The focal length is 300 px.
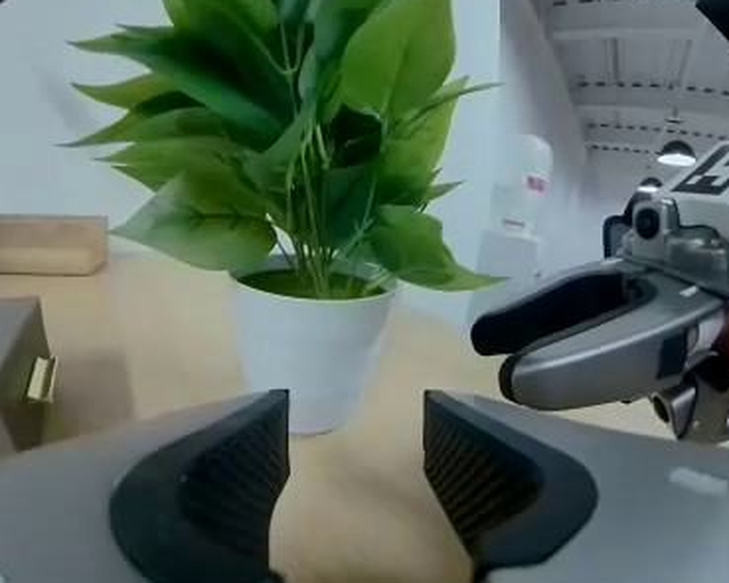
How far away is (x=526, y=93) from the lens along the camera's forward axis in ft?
5.884

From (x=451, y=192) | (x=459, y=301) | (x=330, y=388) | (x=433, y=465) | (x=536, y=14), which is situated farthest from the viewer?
(x=536, y=14)

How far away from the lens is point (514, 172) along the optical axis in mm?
1231

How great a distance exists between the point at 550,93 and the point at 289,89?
327.5 cm

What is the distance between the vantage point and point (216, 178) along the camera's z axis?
0.419 feet

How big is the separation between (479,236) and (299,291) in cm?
107.3

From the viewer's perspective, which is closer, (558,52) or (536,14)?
(536,14)

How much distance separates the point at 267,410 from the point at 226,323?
262mm

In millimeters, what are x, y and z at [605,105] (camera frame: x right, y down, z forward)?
(3373, -2443, 2986)

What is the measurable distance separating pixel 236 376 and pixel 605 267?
0.274 metres

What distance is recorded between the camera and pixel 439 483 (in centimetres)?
9.1

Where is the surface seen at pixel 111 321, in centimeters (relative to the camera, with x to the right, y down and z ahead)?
(-26.7, 3.9, 25.9)

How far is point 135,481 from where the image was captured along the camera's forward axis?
0.138 ft

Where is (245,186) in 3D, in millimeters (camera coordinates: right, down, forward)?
(-58, -51, 134)

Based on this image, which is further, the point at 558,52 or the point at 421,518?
the point at 558,52

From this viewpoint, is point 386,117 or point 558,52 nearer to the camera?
point 386,117

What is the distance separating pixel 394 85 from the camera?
0.115m

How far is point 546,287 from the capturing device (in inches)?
6.66

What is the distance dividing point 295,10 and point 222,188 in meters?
0.088

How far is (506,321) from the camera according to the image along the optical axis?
0.167 metres

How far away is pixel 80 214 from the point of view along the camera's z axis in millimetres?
426

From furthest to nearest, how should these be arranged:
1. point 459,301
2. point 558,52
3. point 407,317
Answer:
point 558,52 → point 459,301 → point 407,317
